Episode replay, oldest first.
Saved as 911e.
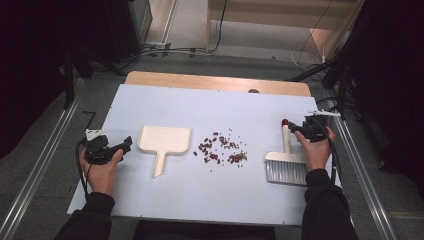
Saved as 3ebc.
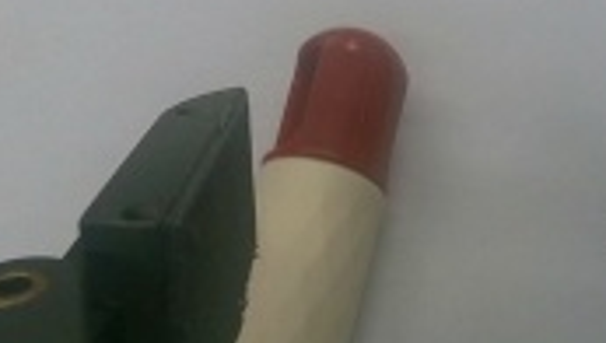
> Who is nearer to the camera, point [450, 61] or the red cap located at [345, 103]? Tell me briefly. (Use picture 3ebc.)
Closer: the red cap located at [345, 103]
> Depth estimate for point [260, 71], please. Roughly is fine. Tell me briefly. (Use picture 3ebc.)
17 cm, roughly.
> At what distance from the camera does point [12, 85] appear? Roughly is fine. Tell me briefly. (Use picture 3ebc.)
Roughly 18 cm.
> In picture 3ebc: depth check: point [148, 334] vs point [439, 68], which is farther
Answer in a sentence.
That's point [439, 68].
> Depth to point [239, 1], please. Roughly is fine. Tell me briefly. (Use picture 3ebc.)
About 18 cm.
